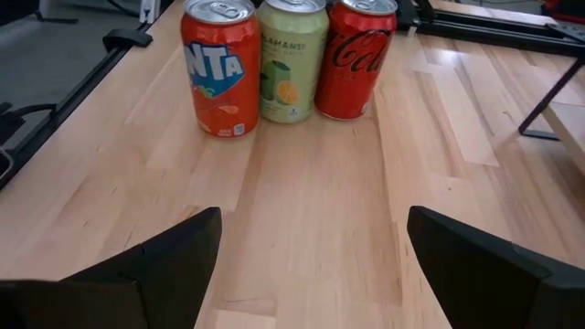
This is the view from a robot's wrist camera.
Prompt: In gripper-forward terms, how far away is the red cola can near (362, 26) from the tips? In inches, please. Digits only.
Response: 7.6

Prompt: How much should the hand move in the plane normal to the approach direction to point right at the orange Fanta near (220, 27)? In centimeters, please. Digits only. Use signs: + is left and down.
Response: +6.4, -7.6

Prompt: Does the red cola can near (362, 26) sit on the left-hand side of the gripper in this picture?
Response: No.

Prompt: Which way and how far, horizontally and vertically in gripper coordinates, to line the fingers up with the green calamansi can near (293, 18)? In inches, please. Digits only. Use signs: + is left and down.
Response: +0.3, -3.4

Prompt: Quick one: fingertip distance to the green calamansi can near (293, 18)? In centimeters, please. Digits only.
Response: 20.0

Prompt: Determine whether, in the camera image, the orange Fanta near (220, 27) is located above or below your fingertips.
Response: Above.

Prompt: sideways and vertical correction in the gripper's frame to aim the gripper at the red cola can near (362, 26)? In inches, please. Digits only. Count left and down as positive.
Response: -2.1, -3.2

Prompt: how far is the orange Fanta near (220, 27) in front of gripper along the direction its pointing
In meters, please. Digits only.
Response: 0.151

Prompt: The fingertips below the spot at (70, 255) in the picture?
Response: No.

